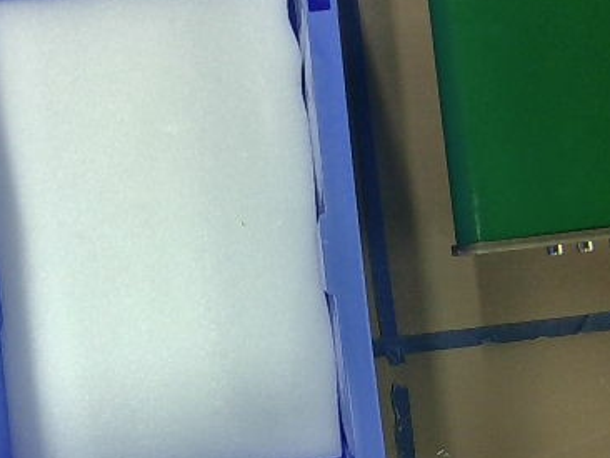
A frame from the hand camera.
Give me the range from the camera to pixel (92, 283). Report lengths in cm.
about 38.5 centimeters

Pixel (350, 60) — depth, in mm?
about 422 millimeters

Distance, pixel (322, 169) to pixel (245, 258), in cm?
about 11.3 centimeters

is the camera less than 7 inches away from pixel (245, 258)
no

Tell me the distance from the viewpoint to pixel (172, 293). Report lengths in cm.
about 38.4 centimeters

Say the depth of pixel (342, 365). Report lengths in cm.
about 29.3 centimeters

